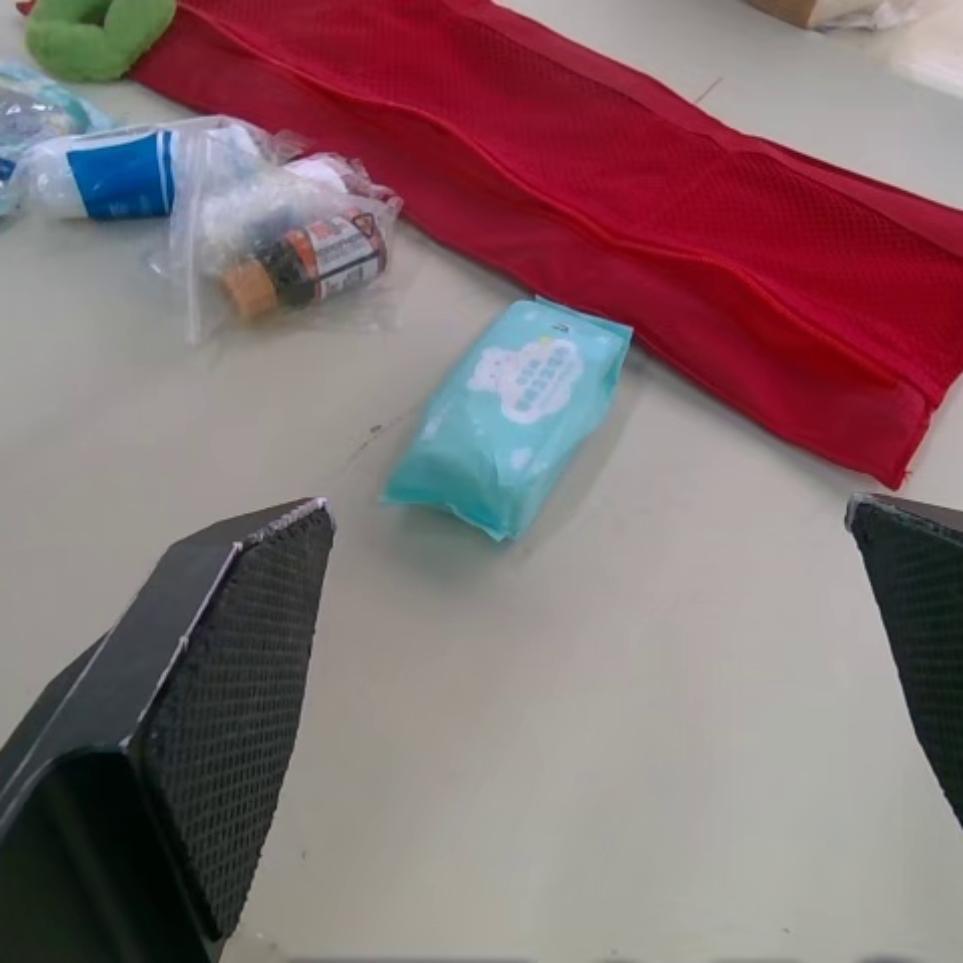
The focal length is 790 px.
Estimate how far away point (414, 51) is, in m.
0.419
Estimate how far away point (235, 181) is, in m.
0.327
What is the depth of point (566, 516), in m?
0.260
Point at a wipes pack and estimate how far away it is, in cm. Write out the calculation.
Position in the image: (512, 412)
Opposite edges: (449, 373), (572, 460)
Apparent size = sqrt((572 - 449)^2 + (460 - 373)^2) = 151 px
True size ≈ 5.1 cm
Depth = focal length * true size / apparent size = 790 * 5.1 / 151 = 26.7 cm
